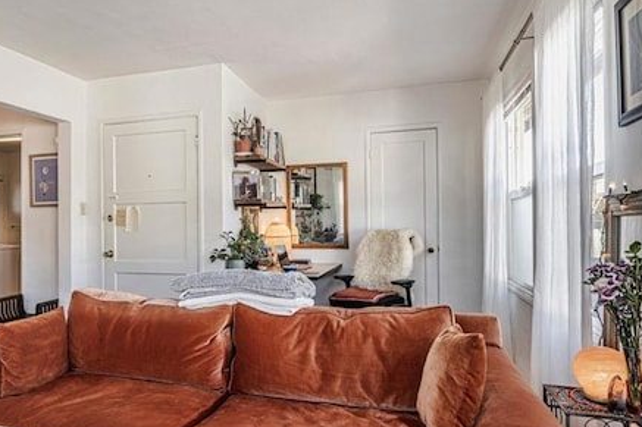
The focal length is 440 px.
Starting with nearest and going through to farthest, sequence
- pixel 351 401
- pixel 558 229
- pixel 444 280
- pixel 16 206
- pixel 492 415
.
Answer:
pixel 492 415 < pixel 351 401 < pixel 558 229 < pixel 444 280 < pixel 16 206

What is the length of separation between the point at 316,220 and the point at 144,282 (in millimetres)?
1927

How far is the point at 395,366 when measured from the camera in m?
1.75

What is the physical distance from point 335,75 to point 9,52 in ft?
8.93

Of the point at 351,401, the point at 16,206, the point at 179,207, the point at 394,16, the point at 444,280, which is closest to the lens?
the point at 351,401

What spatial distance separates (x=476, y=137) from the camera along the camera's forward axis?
4575 millimetres

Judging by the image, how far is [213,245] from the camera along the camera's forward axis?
12.3 ft

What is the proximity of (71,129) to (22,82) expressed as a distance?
1.93 feet

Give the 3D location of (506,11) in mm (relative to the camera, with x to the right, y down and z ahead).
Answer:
(1195, -1325, 3119)

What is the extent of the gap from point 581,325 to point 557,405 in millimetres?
494

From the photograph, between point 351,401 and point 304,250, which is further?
point 304,250

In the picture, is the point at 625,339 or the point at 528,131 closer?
the point at 625,339

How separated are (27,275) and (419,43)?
4147 mm

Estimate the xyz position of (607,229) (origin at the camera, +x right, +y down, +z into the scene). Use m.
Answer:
(1.10, 0.07, 1.85)

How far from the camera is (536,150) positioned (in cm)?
238

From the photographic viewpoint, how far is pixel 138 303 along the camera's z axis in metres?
2.16

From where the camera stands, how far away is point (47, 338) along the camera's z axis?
76.8 inches

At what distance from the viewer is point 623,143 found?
1.81m

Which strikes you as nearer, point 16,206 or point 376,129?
point 376,129

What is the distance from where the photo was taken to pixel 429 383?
4.96 ft

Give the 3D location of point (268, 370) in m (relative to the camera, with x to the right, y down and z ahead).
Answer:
(-0.23, 0.68, 1.84)

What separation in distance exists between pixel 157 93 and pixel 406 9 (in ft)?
7.23

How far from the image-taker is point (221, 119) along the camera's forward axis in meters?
3.73
